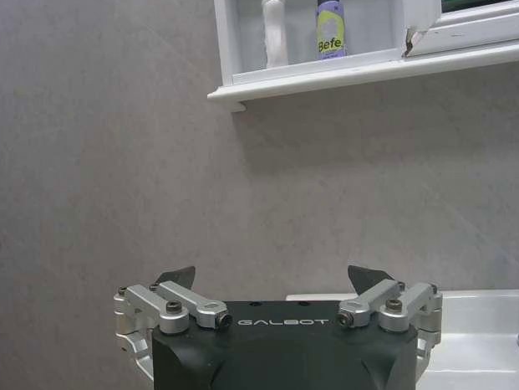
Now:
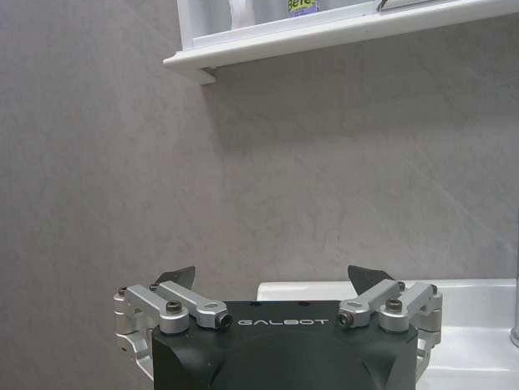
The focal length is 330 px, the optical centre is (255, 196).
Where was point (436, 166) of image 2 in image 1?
[448, 189]
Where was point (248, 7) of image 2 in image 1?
[282, 48]
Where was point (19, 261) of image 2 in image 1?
[47, 276]
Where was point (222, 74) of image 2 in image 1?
[252, 104]
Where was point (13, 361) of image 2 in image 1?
[39, 373]
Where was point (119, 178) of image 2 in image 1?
[149, 197]
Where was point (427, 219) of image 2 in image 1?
[440, 236]
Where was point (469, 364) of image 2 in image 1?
[483, 367]
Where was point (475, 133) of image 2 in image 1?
[482, 160]
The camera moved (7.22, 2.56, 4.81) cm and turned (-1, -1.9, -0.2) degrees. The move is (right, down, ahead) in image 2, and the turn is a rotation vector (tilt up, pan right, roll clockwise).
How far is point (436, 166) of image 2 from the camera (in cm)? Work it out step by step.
Same point in image 1: (448, 189)
Lens distortion: small
With the camera's turn undone = (448, 189) rotated by (1, 1.9, 0.2) degrees = (463, 184)
Shift in x = 463 - 436 = 27 px
Pixels from centre = 463 - 255 = 208 px
Depth = (focal length × move right - pixels from centre × move ahead) / shift = (330 × 7.22 - 208 × 4.81) / 27 = (2382.6 - 1000.48) / 27 = 1382.12 / 27 = 51.2 cm
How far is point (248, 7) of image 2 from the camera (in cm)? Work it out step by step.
Same point in image 1: (282, 48)
Lens distortion: small
With the camera's turn undone = (282, 48) rotated by (1, 1.9, 0.2) degrees = (294, 41)
Shift in x = 294 - 248 = 46 px
Pixels from centre = 294 - 255 = 39 px
Depth = (focal length × move right - pixels from centre × move ahead) / shift = (330 × 7.22 - 39 × 4.81) / 46 = (2382.6 - 187.59) / 46 = 2195.01 / 46 = 47.7 cm
